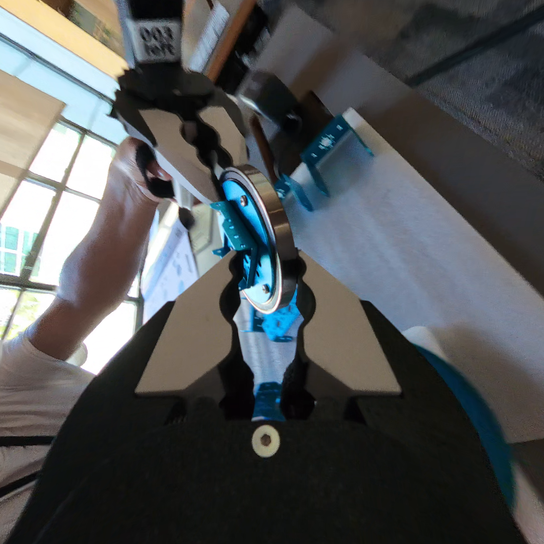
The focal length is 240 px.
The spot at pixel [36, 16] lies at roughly 310cm from the camera.
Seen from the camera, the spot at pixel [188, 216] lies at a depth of 61cm.
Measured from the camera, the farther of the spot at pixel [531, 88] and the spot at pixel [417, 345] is the spot at pixel [531, 88].
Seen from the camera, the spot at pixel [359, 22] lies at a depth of 147cm.
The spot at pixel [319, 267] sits 12cm from the camera.
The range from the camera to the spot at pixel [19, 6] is 301cm.
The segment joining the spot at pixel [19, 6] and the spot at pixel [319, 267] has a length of 541cm.
